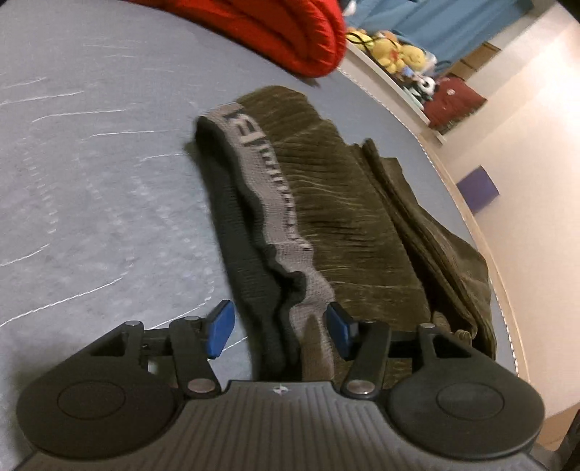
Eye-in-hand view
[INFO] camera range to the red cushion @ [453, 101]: 43.6in
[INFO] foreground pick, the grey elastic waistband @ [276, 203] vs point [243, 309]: point [243, 309]
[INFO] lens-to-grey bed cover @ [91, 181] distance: 5.7in
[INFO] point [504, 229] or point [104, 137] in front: point [104, 137]
